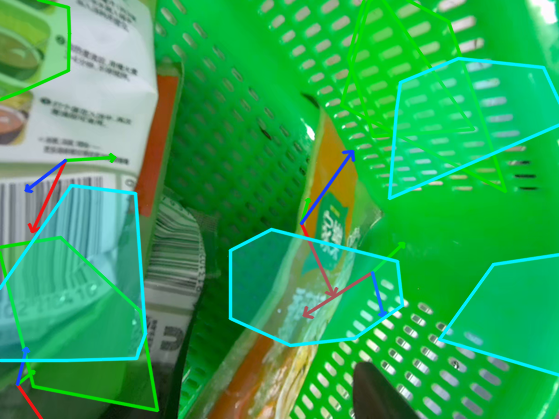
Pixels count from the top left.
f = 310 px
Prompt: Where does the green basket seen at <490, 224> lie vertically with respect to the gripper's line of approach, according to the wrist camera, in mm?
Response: 15mm up.

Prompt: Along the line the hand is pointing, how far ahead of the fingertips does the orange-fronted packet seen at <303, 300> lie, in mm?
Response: 7mm.

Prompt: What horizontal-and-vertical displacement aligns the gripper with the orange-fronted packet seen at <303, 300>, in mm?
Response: 14mm right, then 23mm up.

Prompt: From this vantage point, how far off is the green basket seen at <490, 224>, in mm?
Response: 145mm.

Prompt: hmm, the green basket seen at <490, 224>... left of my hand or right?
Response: Right.

